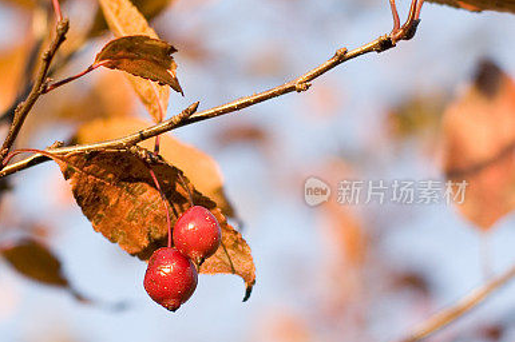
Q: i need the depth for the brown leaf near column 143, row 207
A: 28 cm
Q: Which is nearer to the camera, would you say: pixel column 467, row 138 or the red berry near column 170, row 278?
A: the red berry near column 170, row 278
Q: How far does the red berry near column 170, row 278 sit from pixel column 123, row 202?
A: 2 cm
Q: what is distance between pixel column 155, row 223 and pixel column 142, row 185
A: 1 cm
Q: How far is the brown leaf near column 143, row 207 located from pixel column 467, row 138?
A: 18 cm
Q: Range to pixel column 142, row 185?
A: 28 cm
